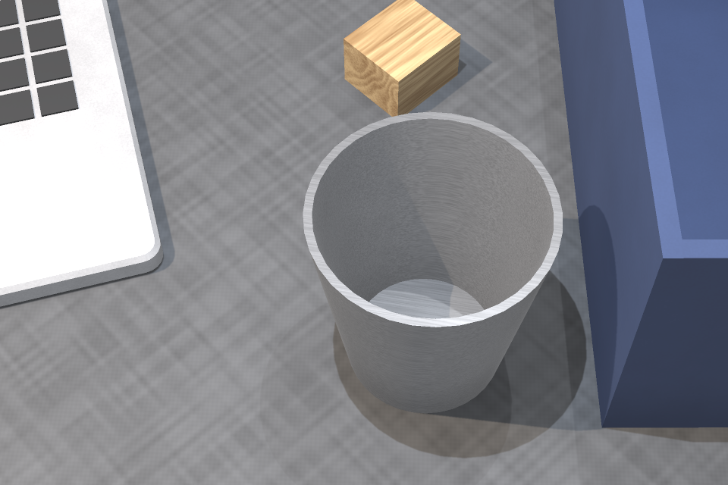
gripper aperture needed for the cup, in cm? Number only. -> 8.3
